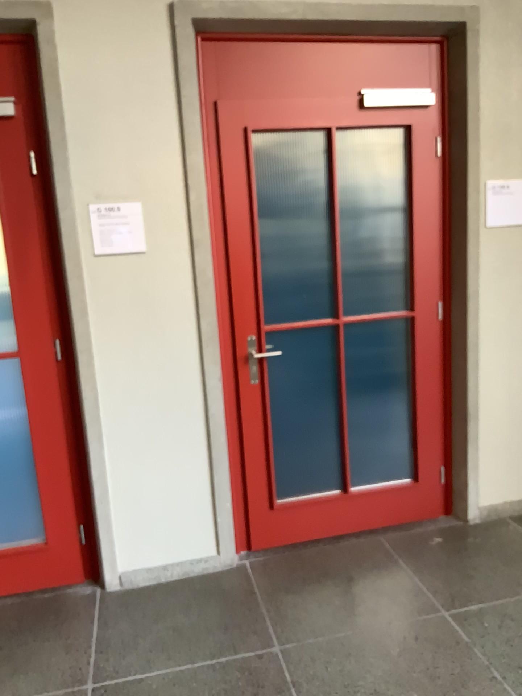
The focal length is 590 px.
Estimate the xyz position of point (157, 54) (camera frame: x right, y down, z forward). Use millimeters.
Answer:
(-424, -1184, 2383)

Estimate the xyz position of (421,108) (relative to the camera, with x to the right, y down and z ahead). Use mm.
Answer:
(737, -1096, 2713)

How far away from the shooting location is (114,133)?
239cm

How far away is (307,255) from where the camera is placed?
108 inches

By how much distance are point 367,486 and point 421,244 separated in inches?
49.5

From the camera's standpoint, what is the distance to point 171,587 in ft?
8.66

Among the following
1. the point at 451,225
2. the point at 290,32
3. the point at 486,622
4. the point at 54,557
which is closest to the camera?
the point at 486,622

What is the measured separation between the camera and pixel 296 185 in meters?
2.67

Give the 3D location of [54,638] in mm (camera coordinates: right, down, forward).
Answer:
(-830, 1171, 2346)

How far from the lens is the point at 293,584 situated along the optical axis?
2.60 m

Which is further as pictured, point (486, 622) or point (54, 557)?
point (54, 557)

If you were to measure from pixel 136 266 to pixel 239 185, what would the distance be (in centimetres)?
58

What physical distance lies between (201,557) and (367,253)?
67.4 inches

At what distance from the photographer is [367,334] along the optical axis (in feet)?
10.1

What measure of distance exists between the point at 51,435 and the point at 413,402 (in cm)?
174

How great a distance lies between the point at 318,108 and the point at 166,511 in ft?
6.39

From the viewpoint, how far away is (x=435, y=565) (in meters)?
2.67

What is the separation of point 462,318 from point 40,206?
2041mm

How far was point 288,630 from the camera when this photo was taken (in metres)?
2.30

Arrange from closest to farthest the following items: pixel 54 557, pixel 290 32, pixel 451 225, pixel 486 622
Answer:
1. pixel 486 622
2. pixel 290 32
3. pixel 54 557
4. pixel 451 225

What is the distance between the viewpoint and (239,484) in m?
2.84

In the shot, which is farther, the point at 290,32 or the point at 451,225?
the point at 451,225

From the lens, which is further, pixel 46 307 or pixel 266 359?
pixel 266 359
